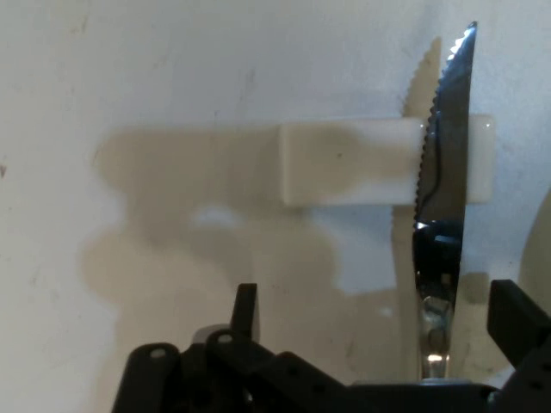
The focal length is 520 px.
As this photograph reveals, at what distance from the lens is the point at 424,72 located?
0.192 m

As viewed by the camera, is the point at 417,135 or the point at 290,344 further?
the point at 290,344

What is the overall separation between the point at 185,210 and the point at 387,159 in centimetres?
8.0

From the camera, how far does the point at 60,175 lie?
20.7 centimetres

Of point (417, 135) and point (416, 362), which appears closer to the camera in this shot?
point (417, 135)

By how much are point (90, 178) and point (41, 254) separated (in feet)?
0.124

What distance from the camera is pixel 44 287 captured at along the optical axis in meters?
0.214

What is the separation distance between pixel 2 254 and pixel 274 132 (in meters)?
0.121

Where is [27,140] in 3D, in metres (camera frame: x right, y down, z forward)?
(-0.098, -0.026, 0.206)

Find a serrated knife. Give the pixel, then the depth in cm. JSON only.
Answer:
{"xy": [443, 189], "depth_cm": 18.1}

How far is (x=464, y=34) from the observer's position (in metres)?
0.180

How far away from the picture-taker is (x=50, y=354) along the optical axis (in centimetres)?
21.8

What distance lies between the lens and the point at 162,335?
213 mm

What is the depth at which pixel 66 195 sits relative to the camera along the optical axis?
20.8 centimetres

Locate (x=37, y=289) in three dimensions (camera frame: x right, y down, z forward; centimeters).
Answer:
(-9.7, 3.4, 21.4)

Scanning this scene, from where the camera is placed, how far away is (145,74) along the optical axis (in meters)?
0.200
